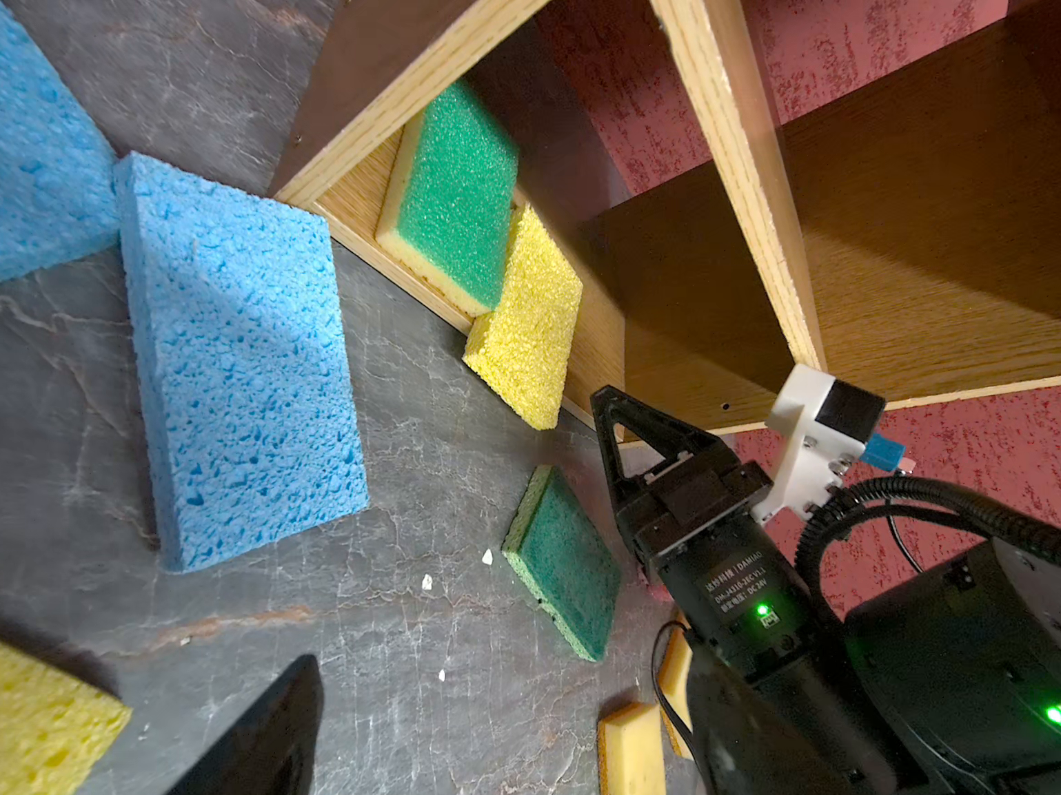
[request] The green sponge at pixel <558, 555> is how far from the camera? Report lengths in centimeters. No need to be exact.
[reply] 30 centimeters.
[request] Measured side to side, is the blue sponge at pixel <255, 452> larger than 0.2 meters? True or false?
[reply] False.
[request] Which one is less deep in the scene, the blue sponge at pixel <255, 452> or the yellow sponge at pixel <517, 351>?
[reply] The blue sponge.
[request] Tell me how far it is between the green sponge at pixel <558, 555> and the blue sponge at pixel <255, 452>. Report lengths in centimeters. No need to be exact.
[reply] 20 centimeters.
